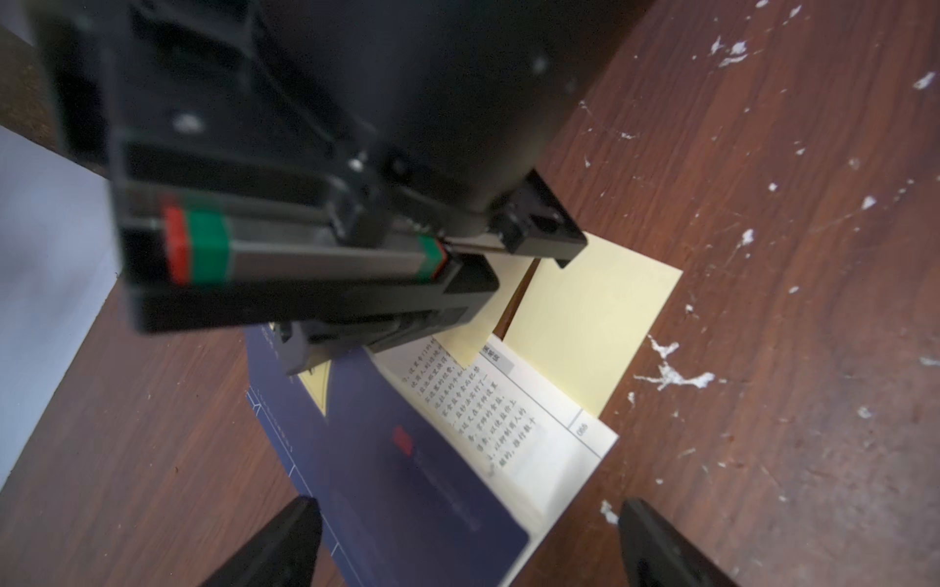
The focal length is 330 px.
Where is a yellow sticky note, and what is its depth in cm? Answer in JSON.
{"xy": [589, 308], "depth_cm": 15.0}
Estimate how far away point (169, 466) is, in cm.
24.5
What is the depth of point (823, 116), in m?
0.133
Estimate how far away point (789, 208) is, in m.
0.130
